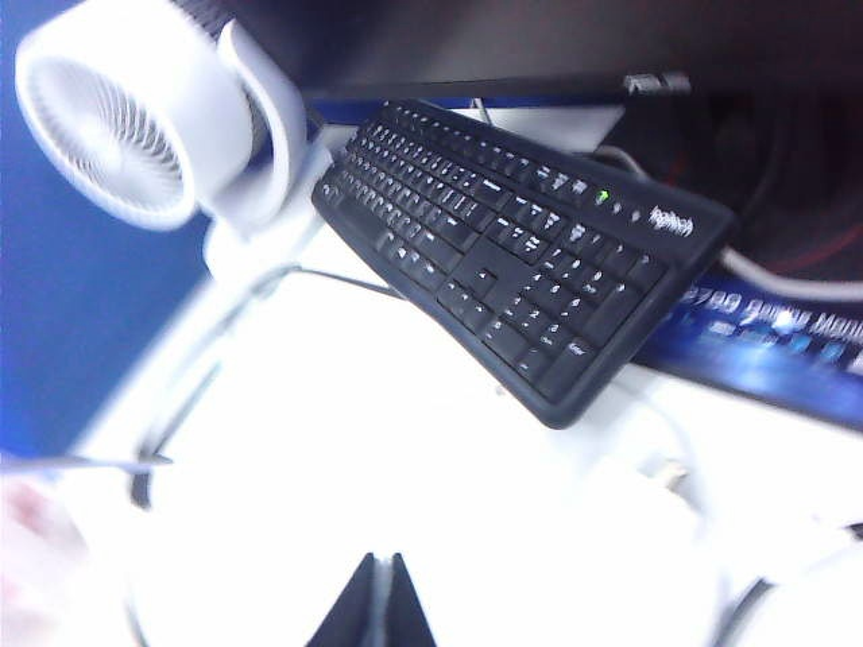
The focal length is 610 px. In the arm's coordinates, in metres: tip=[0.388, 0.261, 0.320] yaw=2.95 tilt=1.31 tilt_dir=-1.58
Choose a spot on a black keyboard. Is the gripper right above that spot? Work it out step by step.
Black keyboard: pixel (514, 256)
Spot straight below the gripper: below the image
Gap right in the image ≈ -0.060 m
Gap up in the image ≈ 0.262 m
Image right, in the arm's axes = (cos(yaw), sin(yaw)) = (cos(2.95), sin(2.95)) = (-0.982, 0.190)
Image up, in the arm's axes = (-sin(yaw), cos(yaw)) = (-0.190, -0.982)
Move = gap right × image right + gap up × image up = -0.060 × (-0.982, 0.190) + 0.262 × (-0.190, -0.982) = (0.009, -0.269) m
New position = tip + move = (0.388, 0.261) + (0.009, -0.269) = (0.397, -0.008) m
Length of the move = √(0.009² + (-0.269)²) = 0.269 m
Lined up (within 0.02 m)? 0.269 ≥ 0.02, so no
